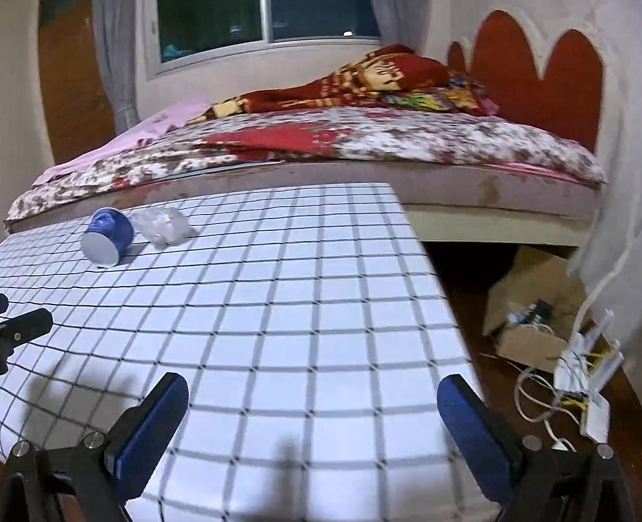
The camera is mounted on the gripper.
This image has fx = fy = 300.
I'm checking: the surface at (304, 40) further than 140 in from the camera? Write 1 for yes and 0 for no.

0

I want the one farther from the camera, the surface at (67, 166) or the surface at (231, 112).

the surface at (231, 112)

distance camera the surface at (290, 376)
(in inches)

8.3 in

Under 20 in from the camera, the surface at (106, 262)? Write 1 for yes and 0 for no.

1

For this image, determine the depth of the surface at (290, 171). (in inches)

23.6 in

